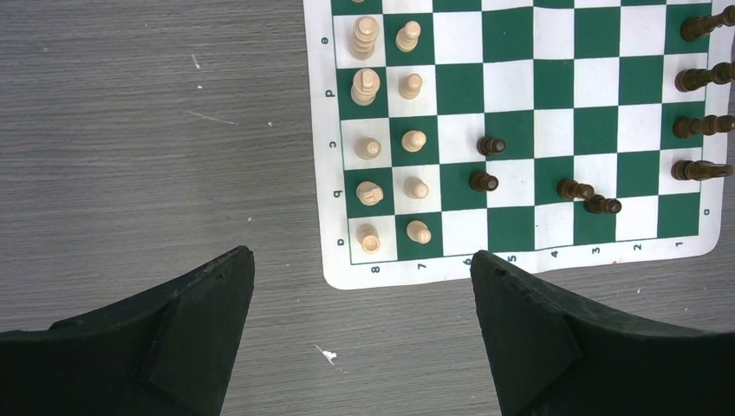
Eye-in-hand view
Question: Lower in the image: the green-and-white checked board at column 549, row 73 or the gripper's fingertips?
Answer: the gripper's fingertips

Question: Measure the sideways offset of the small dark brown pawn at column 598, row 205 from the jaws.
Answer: 18.4 centimeters to the right

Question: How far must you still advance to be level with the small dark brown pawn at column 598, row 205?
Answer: roughly 10.8 centimeters

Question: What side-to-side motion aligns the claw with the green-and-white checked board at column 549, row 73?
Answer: 14.3 centimeters to the right

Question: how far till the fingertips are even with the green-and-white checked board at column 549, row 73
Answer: roughly 18.2 centimeters

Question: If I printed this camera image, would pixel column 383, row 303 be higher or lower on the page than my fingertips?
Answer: lower

